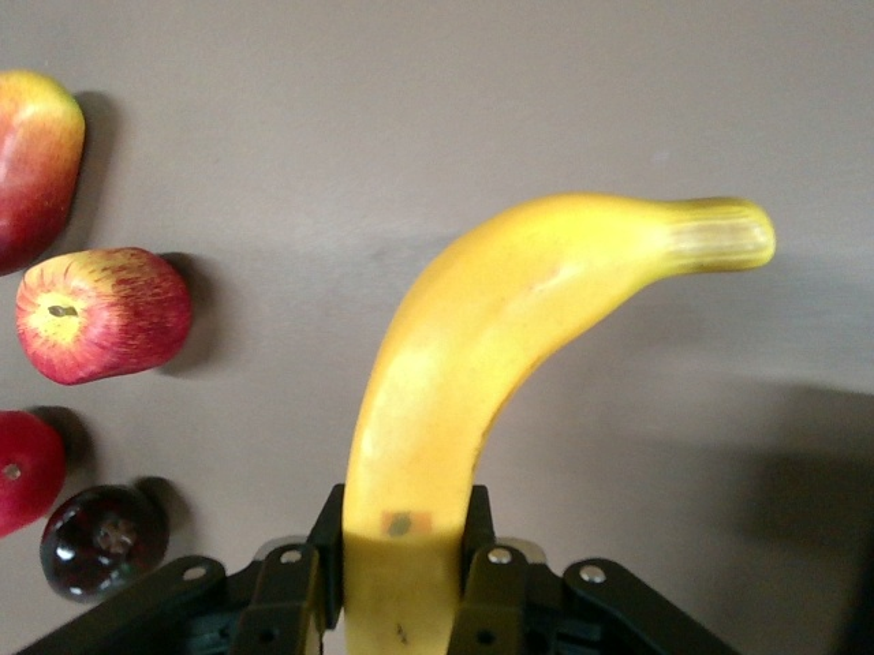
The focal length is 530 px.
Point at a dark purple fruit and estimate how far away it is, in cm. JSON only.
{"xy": [107, 535], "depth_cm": 27.4}
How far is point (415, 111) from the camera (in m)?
0.26
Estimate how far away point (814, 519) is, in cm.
23.1
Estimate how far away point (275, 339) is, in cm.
28.9
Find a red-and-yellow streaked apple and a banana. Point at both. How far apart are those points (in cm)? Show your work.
Red-and-yellow streaked apple: at (99, 313), depth ≈ 24.4 cm
Banana: at (544, 269), depth ≈ 12.1 cm
Difference across the image ≈ 18.3 cm
Depth difference = 24.4 - 12.1 = 12.3 cm
Straight-line distance = √(difference across the image² + depth difference²) = √(18.3² + 12.3²) = 22.0 cm
